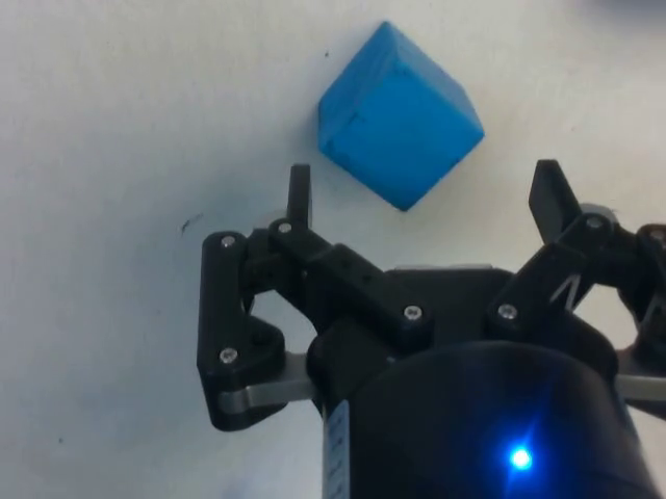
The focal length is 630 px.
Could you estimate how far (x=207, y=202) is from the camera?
0.331m

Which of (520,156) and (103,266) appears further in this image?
(103,266)

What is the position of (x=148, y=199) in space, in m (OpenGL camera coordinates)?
(-0.097, 0.032, -0.329)

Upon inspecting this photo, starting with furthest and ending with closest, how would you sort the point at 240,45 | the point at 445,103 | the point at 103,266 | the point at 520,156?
the point at 103,266, the point at 520,156, the point at 240,45, the point at 445,103

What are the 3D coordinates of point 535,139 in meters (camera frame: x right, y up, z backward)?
(0.099, 0.060, -0.314)

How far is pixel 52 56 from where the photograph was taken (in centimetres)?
28.4

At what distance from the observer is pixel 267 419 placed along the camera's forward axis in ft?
1.444

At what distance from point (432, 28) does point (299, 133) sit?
0.255ft

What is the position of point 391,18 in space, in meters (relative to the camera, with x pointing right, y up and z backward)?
(0.025, 0.106, -0.277)

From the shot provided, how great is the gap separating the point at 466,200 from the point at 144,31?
176 millimetres

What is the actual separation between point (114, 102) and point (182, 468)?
11.30 inches

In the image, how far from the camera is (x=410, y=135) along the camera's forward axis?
25.0cm

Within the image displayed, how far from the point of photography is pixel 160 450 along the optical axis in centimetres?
45.8

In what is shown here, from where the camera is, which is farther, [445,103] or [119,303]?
[119,303]

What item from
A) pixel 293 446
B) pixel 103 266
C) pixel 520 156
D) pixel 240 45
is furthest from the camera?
pixel 293 446

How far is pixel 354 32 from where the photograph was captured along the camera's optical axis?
0.919 feet

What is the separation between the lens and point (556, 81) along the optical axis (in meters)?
0.296

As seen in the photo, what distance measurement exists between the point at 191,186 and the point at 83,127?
0.057 meters

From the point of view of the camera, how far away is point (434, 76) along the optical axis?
0.852 feet

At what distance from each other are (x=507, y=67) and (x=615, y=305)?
6.74 inches

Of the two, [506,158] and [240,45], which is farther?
[506,158]

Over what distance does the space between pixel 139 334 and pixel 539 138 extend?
0.834 feet

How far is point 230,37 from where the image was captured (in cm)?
28.0
